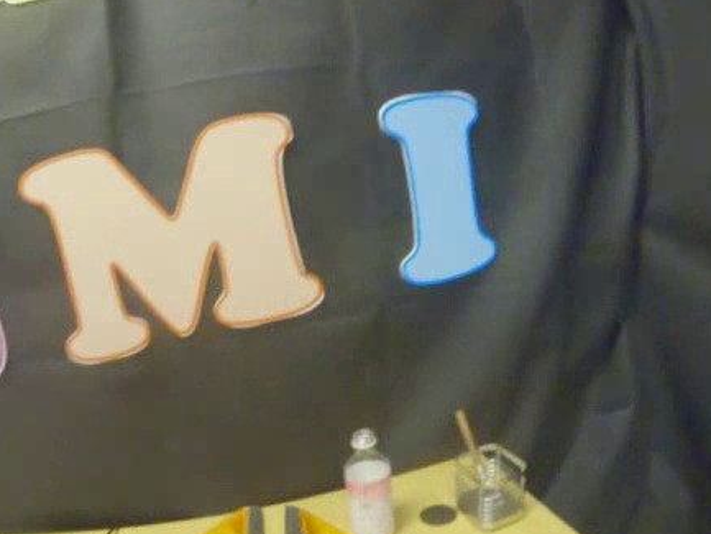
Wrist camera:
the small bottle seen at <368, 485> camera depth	62.6 cm
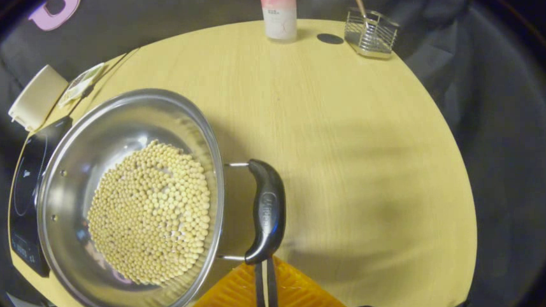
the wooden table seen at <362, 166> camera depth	21.7 cm
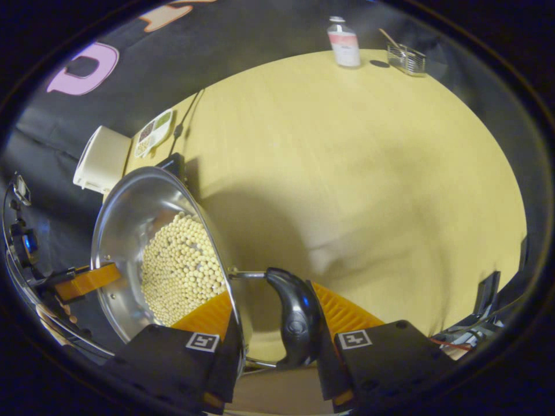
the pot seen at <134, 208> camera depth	20.5 cm
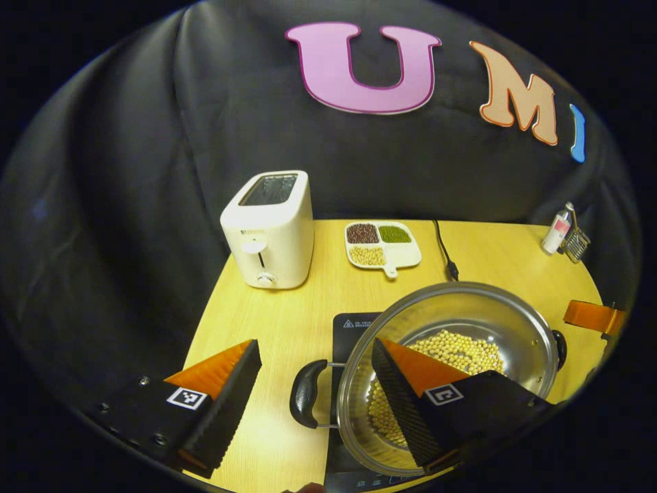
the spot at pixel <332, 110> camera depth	36.9 cm
